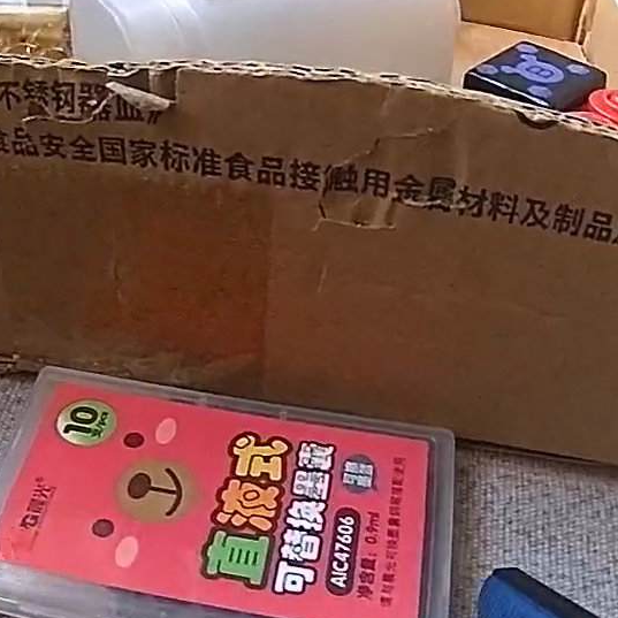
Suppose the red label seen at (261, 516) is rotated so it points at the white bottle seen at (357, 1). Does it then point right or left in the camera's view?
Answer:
Right
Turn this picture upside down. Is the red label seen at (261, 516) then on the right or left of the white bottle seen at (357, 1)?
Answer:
Right
